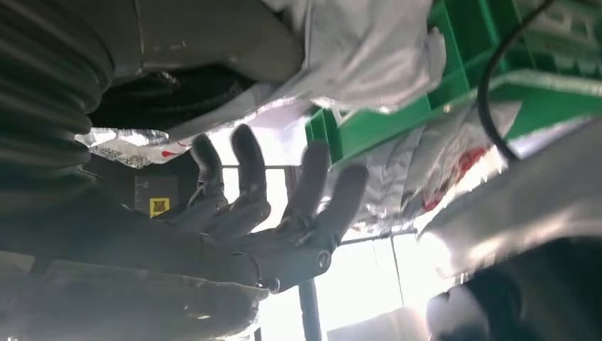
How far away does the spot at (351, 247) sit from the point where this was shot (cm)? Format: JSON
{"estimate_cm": 285.4}

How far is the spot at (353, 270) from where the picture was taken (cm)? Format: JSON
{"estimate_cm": 282.7}

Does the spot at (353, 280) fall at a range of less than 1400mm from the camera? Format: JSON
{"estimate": false}

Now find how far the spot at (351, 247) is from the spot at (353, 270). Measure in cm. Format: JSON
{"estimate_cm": 20.7}

